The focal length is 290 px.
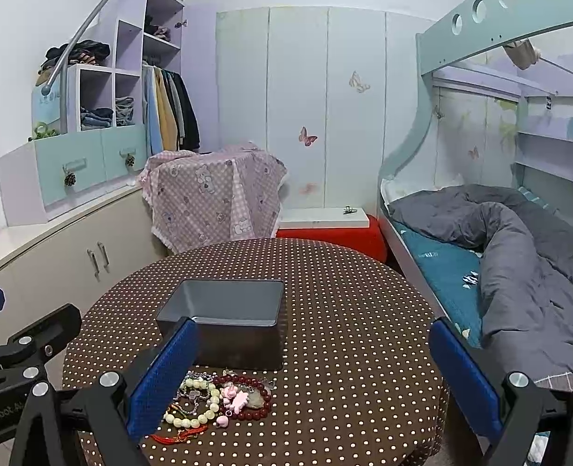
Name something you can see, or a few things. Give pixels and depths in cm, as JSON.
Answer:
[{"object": "bed", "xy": [546, 271], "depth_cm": 72.6}]

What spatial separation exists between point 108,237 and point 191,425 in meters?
0.995

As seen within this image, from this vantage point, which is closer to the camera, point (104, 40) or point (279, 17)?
point (104, 40)

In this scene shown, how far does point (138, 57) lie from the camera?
1.162 metres

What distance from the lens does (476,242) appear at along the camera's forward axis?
3.620ft

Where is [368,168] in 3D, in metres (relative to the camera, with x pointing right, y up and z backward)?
(0.547, 0.439, -1.844)

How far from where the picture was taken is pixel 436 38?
118.5cm

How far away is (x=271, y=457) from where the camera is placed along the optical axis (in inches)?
7.63

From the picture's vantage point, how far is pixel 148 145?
1.349 metres

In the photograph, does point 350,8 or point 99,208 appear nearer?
point 99,208

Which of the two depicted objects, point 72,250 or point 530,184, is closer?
point 72,250

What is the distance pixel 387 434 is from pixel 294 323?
20.3 cm

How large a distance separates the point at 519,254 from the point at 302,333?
806 mm

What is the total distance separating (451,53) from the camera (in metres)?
1.063

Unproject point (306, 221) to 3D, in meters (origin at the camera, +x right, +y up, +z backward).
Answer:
(0.122, 0.071, -1.727)

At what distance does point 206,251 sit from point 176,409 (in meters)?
0.417

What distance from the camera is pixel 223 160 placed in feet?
4.014

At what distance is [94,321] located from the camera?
15.00 inches
